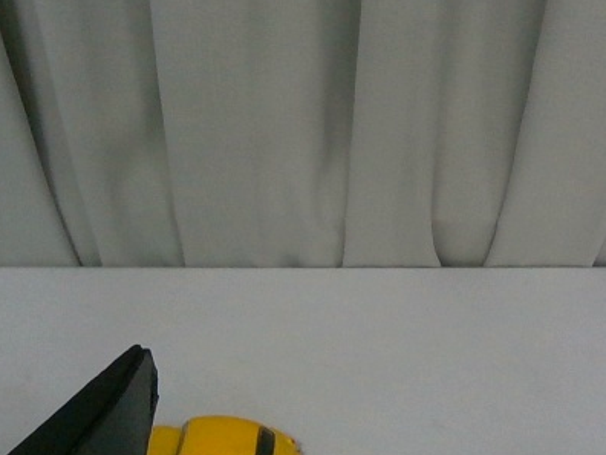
Depth of point (286, 206) from the viewer? No need to be exact.

535 millimetres

Estimate how far from the lens point (72, 146) is. No need to be exact.

497 millimetres

Locate the white desk and estimate the distance from the camera (millimetres).

(524, 345), 488 millimetres

